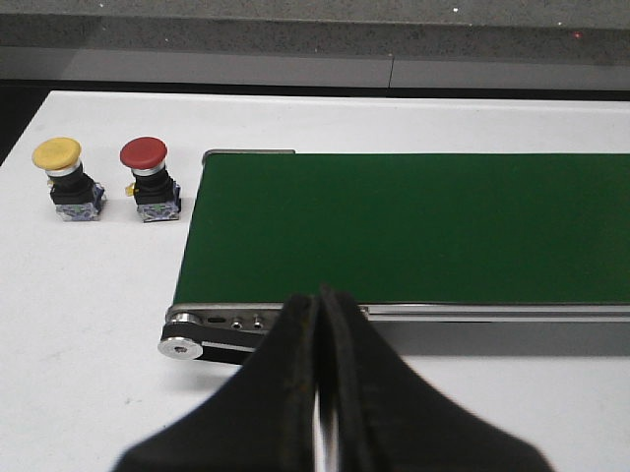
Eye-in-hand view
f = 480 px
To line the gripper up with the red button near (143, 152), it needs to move 0.141 metres left.
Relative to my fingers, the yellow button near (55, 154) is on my left.
